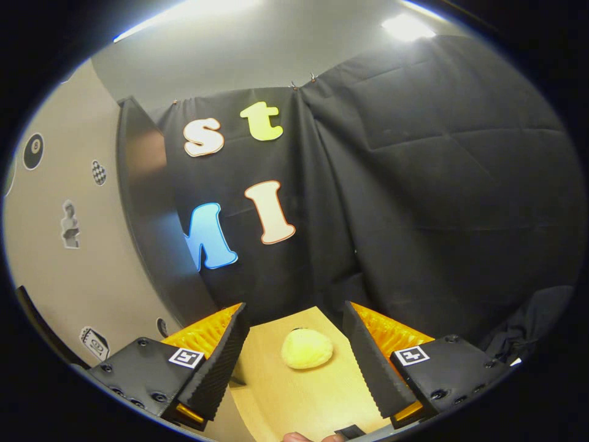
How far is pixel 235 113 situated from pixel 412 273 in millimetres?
1163

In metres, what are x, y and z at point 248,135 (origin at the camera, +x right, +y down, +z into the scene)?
(-0.226, -0.474, 0.854)

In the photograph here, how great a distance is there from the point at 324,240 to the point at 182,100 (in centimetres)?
109.2

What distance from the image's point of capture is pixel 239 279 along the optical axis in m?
0.810

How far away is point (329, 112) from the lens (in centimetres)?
81.8

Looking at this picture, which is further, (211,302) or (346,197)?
(346,197)

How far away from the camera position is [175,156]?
0.690m

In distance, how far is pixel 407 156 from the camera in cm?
59.3

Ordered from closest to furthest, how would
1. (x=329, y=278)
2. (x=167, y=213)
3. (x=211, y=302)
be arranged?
(x=167, y=213) → (x=211, y=302) → (x=329, y=278)

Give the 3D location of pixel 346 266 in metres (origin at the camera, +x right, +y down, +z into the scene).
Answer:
(0.253, 0.248, 0.901)

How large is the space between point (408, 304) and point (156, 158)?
107.0cm

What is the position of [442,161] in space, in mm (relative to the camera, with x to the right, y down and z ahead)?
(504, -234, 497)

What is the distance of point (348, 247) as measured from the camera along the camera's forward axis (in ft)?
2.909

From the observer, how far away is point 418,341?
0.245 ft

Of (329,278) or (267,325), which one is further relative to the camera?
(329,278)

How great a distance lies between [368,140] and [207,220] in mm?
764

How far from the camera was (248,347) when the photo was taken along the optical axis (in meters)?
0.593

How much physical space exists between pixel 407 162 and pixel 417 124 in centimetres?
17.7

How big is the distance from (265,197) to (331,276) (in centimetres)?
54.9

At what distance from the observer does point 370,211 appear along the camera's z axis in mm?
754

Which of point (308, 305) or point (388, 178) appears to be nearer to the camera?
point (388, 178)

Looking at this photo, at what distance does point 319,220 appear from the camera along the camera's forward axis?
926mm

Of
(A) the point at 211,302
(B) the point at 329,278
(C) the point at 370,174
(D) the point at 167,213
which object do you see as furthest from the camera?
(B) the point at 329,278
